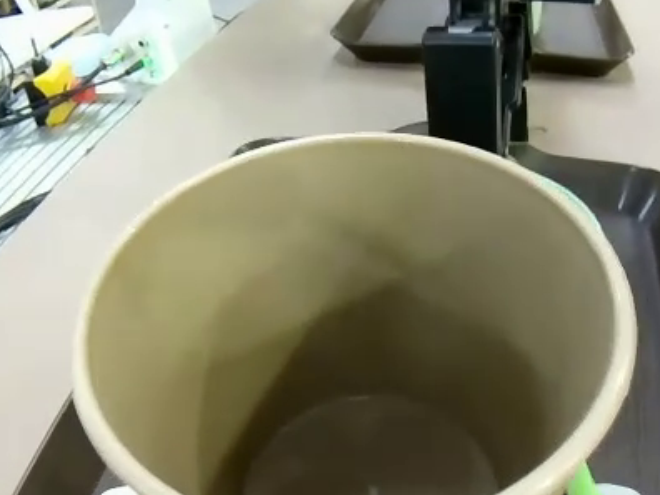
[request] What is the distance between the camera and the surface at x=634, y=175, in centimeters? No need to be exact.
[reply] 34 cm
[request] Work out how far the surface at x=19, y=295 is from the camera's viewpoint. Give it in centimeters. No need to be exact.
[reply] 35 cm
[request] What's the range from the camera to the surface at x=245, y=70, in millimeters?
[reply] 572 mm
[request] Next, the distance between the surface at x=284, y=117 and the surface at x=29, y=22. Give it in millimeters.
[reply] 949 mm
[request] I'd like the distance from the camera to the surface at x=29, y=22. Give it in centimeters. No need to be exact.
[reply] 112 cm
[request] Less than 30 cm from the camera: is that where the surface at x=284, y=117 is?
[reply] no
